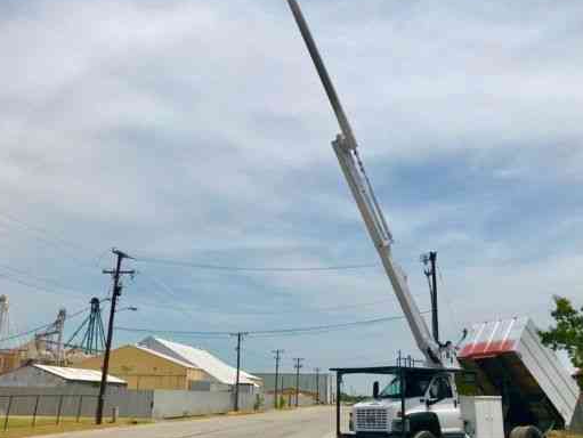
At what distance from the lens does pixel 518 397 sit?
19.5 metres

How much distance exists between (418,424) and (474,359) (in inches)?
105

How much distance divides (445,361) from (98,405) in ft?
96.2

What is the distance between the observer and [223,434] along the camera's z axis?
32.7m

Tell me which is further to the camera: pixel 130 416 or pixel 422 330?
pixel 130 416

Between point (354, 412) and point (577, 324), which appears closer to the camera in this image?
point (577, 324)

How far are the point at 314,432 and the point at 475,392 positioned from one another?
16.5 m

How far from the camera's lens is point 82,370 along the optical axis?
264ft

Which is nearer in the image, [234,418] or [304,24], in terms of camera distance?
[304,24]

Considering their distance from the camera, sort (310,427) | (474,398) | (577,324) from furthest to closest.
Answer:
(310,427) → (474,398) → (577,324)

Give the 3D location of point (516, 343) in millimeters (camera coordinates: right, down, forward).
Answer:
(5528, 3067, 17578)

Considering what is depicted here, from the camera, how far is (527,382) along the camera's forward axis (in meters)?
18.8

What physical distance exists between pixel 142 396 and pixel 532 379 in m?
38.6

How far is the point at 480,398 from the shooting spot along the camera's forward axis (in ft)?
60.2

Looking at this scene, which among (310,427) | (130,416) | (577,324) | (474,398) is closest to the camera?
(577,324)

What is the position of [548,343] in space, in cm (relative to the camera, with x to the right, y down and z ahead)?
(576, 280, 1602)

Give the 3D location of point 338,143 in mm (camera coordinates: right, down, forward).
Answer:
(1266, -2050, 19321)

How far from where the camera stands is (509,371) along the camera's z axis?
1894 centimetres

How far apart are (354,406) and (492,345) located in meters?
3.90

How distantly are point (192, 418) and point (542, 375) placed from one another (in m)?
42.3

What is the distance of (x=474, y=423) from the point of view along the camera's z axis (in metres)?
18.1

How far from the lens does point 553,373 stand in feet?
61.0

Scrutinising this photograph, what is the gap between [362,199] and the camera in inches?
763
